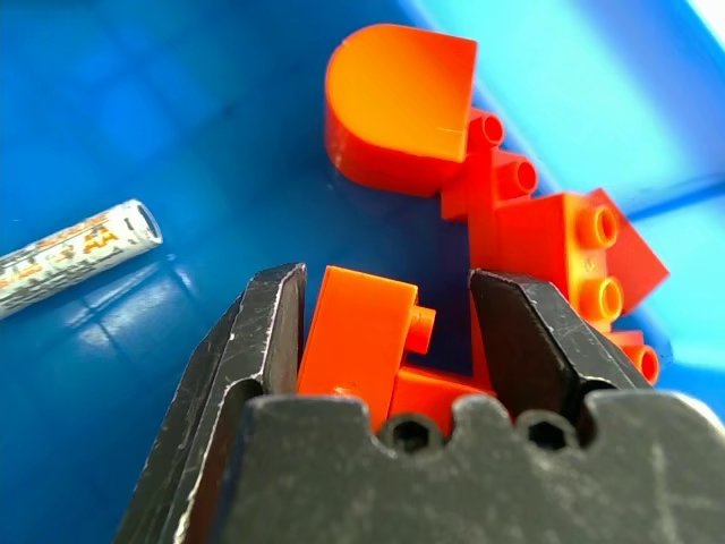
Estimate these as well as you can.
How much farther from the camera is the orange brick at <363, 341> than point <230, 382> (inches)?
=> 1.2 inches
How far from the camera would you say point <147, 43> is (inches)?
=> 4.8 inches
camera to point <606, 230> longer than camera to point <205, 81>?
=> no
Which is further into the scene, point <206, 265> or point <240, 298>?
=> point <206, 265>
Work out how far point <182, 263> is from the camera's viewpoint. [inches]
=> 4.5 inches
The orange brick at <363, 341> from point <240, 298>, distance (inches)?
=> 1.1 inches
